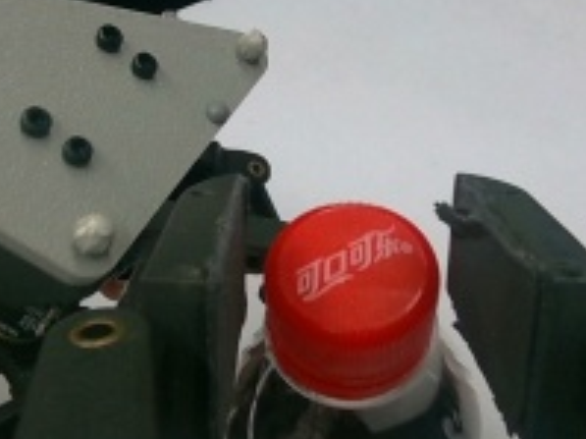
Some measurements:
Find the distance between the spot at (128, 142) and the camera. roughly 10.1 cm
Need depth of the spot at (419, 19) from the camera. roughly 46.8 cm
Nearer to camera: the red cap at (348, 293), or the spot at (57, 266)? the spot at (57, 266)
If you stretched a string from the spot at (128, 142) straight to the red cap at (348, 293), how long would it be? roughly 4.5 cm
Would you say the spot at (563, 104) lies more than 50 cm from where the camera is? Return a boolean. false
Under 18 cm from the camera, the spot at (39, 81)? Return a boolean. true
